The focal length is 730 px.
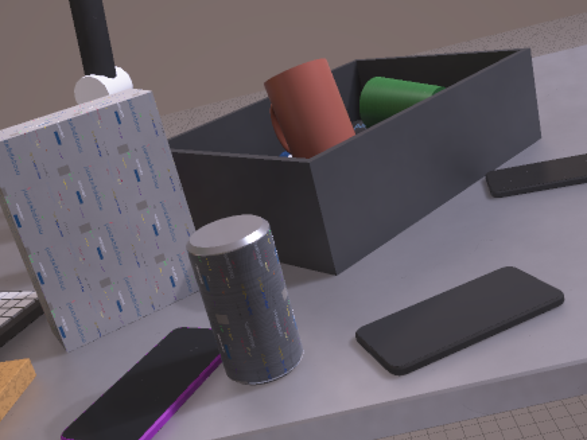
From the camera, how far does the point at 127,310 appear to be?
28.80 inches

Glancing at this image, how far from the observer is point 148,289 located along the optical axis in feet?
2.425

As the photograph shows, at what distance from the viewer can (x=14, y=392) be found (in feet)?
2.115

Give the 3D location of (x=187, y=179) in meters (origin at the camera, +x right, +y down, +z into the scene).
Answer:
(-0.123, -0.047, 0.854)

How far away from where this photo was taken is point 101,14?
1.050 m

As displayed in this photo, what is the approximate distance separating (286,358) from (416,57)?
60.2 centimetres

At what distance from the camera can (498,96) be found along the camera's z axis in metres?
0.879

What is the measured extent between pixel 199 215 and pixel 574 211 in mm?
416

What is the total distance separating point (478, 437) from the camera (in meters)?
1.402

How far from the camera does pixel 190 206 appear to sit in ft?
2.874

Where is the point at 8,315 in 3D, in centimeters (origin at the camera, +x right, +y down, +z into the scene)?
(-30.5, 10.2, 78.8)

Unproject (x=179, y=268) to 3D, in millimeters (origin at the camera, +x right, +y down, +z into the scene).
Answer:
(-117, 50, 752)

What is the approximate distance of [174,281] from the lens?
2.467 ft

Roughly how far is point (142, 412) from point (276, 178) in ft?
0.883

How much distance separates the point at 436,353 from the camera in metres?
0.546
